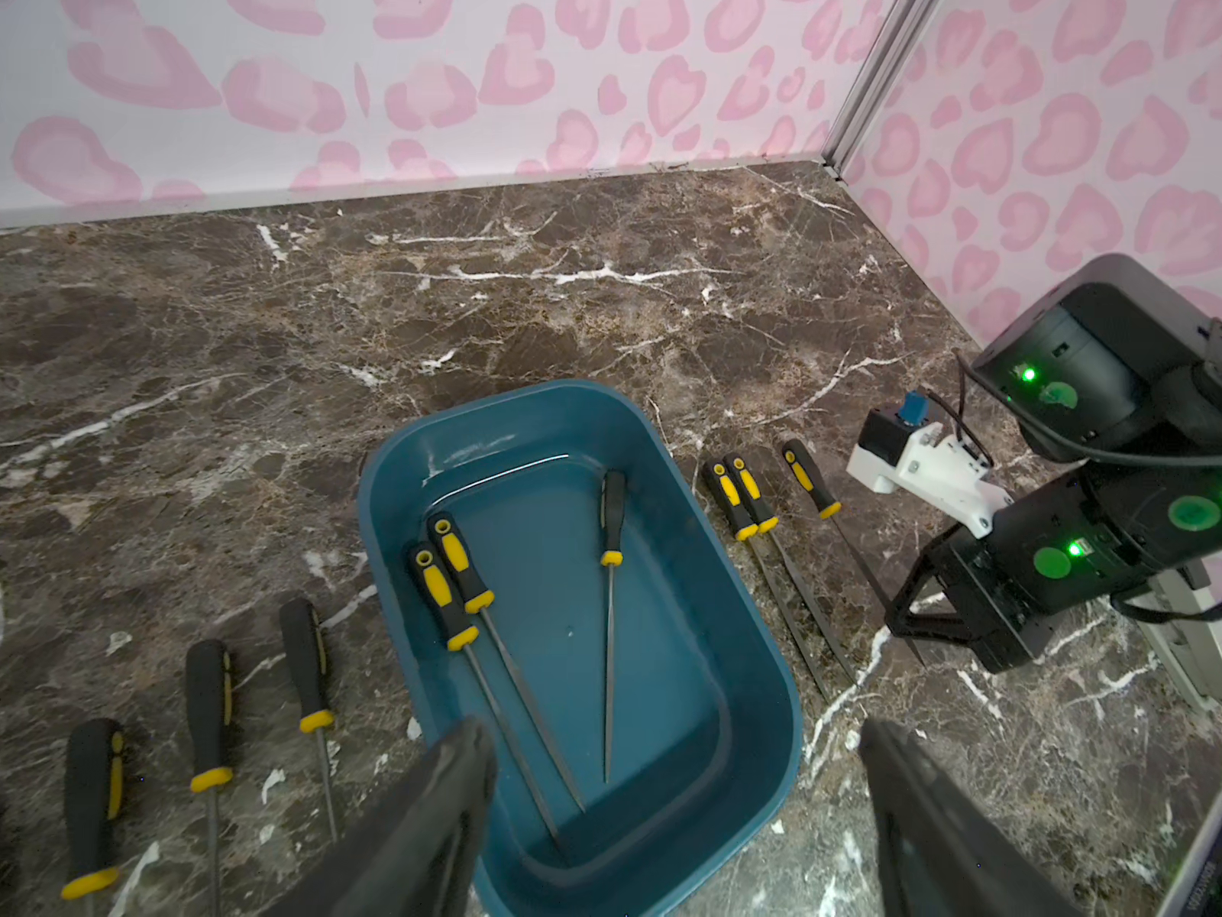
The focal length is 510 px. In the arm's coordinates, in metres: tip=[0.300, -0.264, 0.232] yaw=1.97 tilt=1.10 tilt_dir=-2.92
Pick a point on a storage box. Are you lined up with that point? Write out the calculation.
Storage box: pixel (757, 682)
Where the gripper would land if lowered straight down: (541, 802)
Offset right in the picture ≈ 0.105 m
Offset up in the picture ≈ 0.052 m
Picture right, in the arm's axes = (cos(yaw), sin(yaw)) = (cos(1.97), sin(1.97)) = (-0.389, 0.921)
Picture up, in the arm's axes = (-sin(yaw), cos(yaw)) = (-0.921, -0.389)
Move = offset right × picture right + offset up × picture up = 0.105 × (-0.389, 0.921) + 0.052 × (-0.921, -0.389) = (-0.089, 0.076) m
New position = tip + move = (0.300, -0.264) + (-0.089, 0.076) = (0.211, -0.188) m
Length of the move = √((-0.089)² + 0.076²) = 0.117 m
Lined up (within 0.02 m)? 0.117 ≥ 0.02, so no
